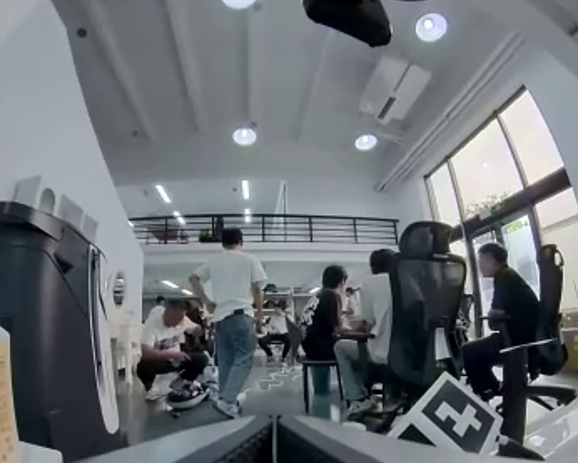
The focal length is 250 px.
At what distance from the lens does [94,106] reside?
16.809 ft

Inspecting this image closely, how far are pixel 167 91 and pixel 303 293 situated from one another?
243.06 inches

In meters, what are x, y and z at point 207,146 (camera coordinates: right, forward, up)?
(-2.133, 6.698, 2.357)

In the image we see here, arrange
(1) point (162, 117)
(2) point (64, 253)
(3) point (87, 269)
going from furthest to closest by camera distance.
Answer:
1. (1) point (162, 117)
2. (3) point (87, 269)
3. (2) point (64, 253)

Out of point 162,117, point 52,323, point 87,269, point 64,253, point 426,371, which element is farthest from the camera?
point 162,117

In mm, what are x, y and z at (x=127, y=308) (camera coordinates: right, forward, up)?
(-2418, 3218, -1056)

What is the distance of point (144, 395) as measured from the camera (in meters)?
1.945

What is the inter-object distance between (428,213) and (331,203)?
2.508m

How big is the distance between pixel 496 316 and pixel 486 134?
15.537 feet

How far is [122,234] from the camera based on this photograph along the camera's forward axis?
3408 mm

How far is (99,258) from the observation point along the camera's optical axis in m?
0.874

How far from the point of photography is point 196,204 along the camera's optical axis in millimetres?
7049

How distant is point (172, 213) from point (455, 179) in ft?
23.931

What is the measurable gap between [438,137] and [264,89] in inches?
156.67

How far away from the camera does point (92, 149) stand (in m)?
2.686

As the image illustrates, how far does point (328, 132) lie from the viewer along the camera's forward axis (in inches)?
264.05

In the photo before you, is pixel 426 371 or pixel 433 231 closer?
pixel 426 371

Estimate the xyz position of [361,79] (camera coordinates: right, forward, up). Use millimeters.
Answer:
(1563, 5276, 3346)

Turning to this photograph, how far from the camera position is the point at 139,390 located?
2.108 m

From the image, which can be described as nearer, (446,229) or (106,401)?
(106,401)

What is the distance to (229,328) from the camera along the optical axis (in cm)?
180.5

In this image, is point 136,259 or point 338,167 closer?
point 136,259

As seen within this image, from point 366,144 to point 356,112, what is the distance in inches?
33.54
